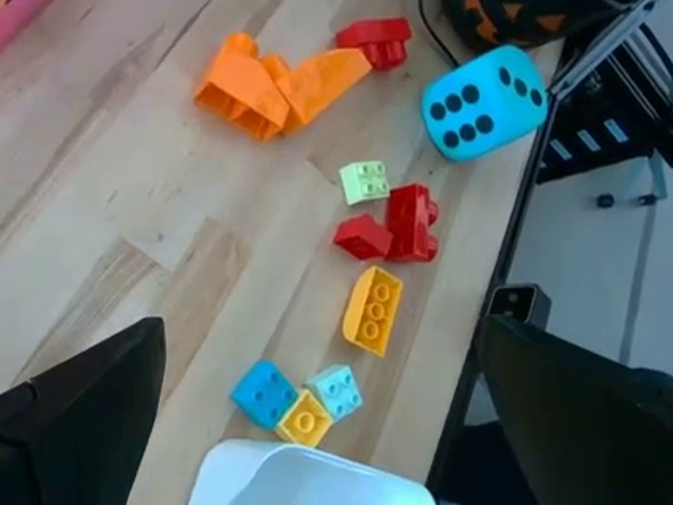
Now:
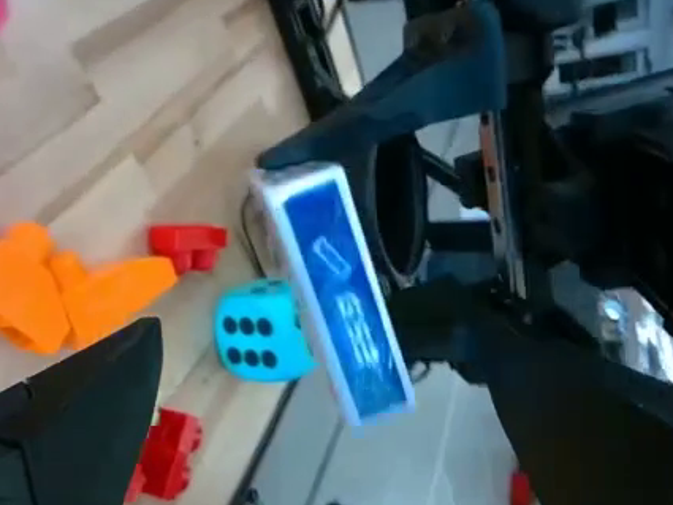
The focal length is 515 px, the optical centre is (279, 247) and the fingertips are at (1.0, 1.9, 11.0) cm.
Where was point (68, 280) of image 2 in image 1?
[279, 71]
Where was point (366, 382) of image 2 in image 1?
out of view
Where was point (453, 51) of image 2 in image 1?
out of view
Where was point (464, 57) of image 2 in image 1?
out of view
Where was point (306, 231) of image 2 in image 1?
out of view
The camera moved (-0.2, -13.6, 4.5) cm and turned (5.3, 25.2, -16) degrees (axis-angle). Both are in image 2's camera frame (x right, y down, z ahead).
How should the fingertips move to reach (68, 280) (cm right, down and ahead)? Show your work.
Same point in image 1: (279, 71)
Lens distortion: small
Corrected for the turn = (279, 71) rotated by (-5.3, -25.2, 16) degrees = (91, 85)
Disparity in y = 85 − 280 = -195 px
Pixels from centre = 85 − 247 = -162 px
Depth = (focal length × move down − pixels from centre × move ahead) / disparity = (515 × (-13.6) − (-162) × 4.5) / (-195) = (-7004 − (-729)) / (-195) = -6275 / (-195) = 32.2 cm
Right of the camera = (x − centre x) × depth / focal length = (68 − 279) × 32.2 / 515 = -13.2 cm
Down from the camera = (y − centre y) × depth / focal length = (280 − 247) × 32.2 / 515 = 2.1 cm
From the fingertips = (right, down, depth) − fingertips = (-13.2, 2.1, 32.2) − (1.0, 1.9, 11.0) = (-14.2, 0.2, 21.2) cm
Is that point where the fingertips would close? no
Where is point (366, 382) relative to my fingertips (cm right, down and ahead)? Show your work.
Same point in image 1: out of view, so can't triangulate
Estimated depth ≈ 13.0 cm
Right of the camera = (x − centre x) × depth / focal length = (366 − 279) × 13.0 / 515 = 2.2 cm
Down from the camera = (y − centre y) × depth / focal length = (382 − 247) × 13.0 / 515 = 3.4 cm
From the fingertips = (right, down, depth) − fingertips = (2.2, 3.4, 13.0) − (1.0, 1.9, 11.0) = (1.2, 1.5, 2.0) cm
Is that point where the fingertips would close? no
